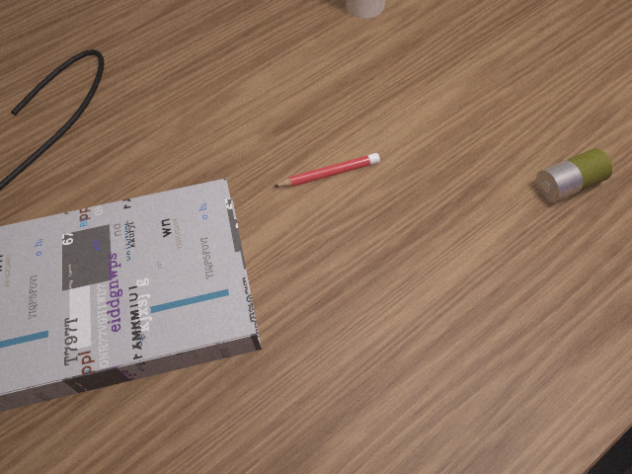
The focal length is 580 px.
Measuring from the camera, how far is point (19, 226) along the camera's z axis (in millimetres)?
534

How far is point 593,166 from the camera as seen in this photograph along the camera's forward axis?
0.54 m

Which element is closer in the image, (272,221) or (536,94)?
(272,221)

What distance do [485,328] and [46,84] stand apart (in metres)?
0.56

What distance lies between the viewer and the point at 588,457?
0.44m

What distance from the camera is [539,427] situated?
44.9 centimetres

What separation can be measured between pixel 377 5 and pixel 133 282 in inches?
17.72

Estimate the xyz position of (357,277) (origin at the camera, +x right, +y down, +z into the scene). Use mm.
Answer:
(38, 37, 526)

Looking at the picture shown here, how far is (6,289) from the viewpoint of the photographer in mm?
499

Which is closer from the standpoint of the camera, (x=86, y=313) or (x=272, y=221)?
(x=86, y=313)

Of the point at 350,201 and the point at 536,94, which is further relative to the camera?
the point at 536,94

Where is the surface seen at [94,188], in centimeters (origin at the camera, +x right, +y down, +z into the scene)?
(-23.0, -5.1, 59.7)

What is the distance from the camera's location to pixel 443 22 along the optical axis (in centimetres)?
70.8

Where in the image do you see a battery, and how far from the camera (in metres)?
(574, 175), 0.537 metres

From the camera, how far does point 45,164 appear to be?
2.026 feet

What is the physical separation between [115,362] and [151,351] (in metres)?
0.03

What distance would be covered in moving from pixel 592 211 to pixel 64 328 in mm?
489

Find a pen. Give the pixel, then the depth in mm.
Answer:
(330, 171), 581 mm

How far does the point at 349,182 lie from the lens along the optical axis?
1.918ft
